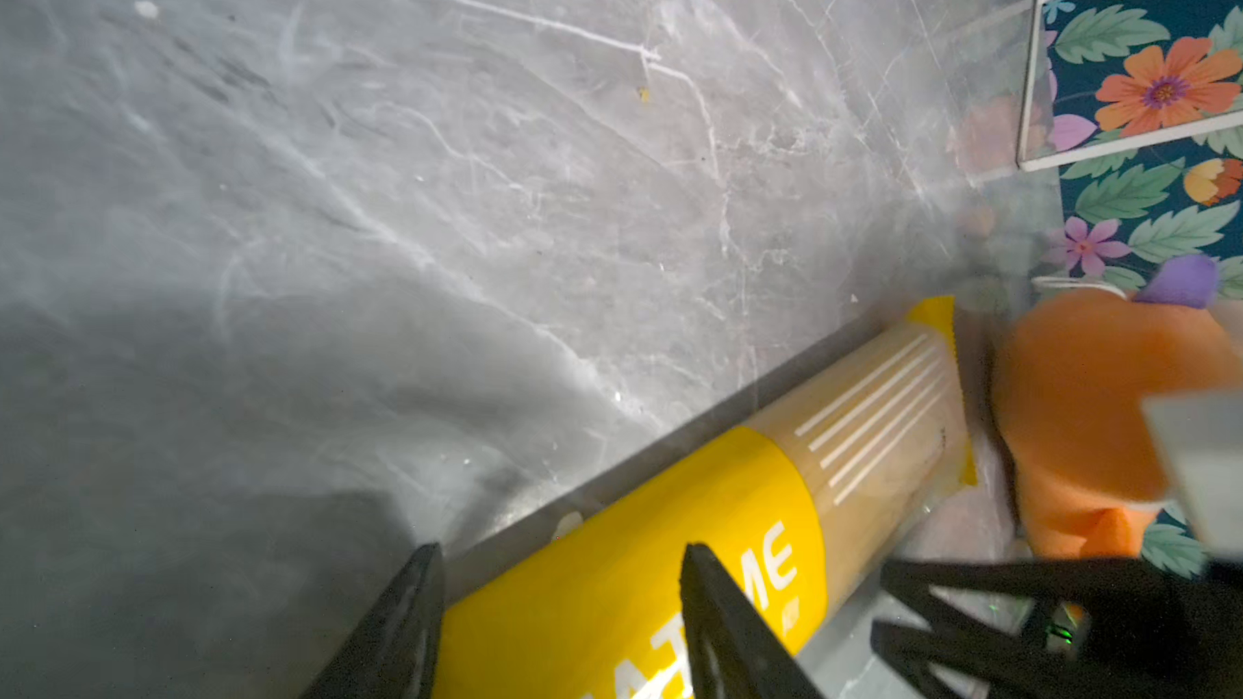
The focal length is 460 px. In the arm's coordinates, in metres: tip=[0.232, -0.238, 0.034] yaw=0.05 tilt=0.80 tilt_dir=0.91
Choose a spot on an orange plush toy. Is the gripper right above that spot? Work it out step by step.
Orange plush toy: pixel (1094, 351)
Spot straight below the gripper: (507, 536)
Offset right in the image ≈ 0.328 m
Offset up in the image ≈ 0.045 m
Image right, in the arm's axes = (cos(yaw), sin(yaw)) = (cos(0.05), sin(0.05)) = (0.999, 0.050)
Image up, in the arm's axes = (-sin(yaw), cos(yaw)) = (-0.050, 0.999)
Move = offset right * image right + offset up * image up = 0.328 * (0.999, 0.050) + 0.045 * (-0.050, 0.999) = (0.325, 0.061) m
New position = tip + move = (0.232, -0.238) + (0.325, 0.061) = (0.557, -0.177) m
Distance to move = sqrt(0.325^2 + 0.061^2) = 0.331 m
Lined up (within 0.02 m)? 0.331 >= 0.02, so no
